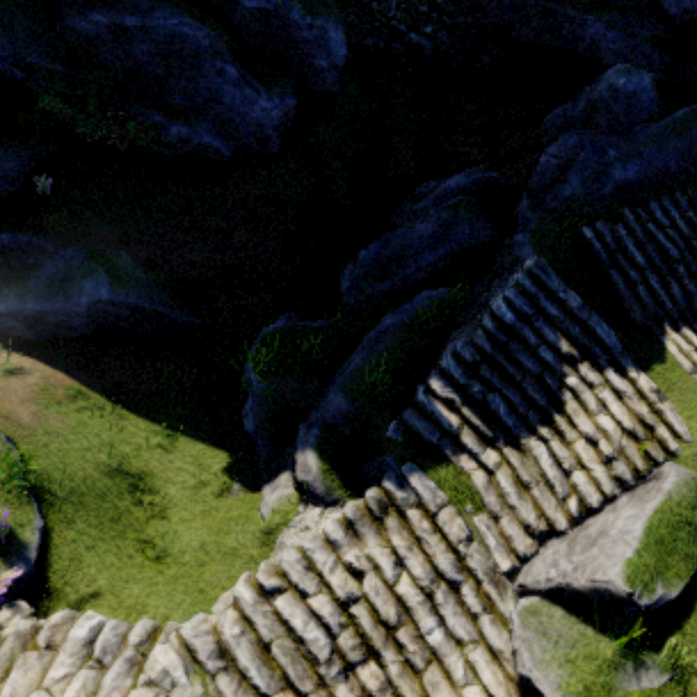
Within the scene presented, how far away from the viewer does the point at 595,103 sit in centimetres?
1470

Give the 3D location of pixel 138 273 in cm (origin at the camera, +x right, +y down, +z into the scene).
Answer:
(-393, -153, 1536)

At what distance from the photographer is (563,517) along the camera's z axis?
421 inches

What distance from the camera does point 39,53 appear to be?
48.3 ft

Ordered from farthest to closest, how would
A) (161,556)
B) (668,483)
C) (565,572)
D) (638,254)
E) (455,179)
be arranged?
(455,179)
(638,254)
(161,556)
(668,483)
(565,572)

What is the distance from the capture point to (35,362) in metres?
14.3

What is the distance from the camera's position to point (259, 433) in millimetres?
12733

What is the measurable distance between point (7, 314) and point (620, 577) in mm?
11505

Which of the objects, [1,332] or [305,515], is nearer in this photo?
[305,515]

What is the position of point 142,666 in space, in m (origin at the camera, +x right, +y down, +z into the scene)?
(-2.26, 3.67, 9.31)

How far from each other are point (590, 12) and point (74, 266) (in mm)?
12944

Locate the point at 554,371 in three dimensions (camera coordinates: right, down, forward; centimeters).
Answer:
(346, 37, 1174)

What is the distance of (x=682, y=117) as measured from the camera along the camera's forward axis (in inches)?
568

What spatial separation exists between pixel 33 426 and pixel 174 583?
146 inches

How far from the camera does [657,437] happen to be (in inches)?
442

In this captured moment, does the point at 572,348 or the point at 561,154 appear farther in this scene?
the point at 561,154

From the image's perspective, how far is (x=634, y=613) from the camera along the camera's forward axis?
888 centimetres

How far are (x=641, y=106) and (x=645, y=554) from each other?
392 inches

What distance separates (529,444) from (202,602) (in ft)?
16.6

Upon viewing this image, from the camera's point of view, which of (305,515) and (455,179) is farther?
(455,179)

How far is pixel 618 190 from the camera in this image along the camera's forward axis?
14.2m

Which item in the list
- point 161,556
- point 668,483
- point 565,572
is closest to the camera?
point 565,572

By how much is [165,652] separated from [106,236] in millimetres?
8992
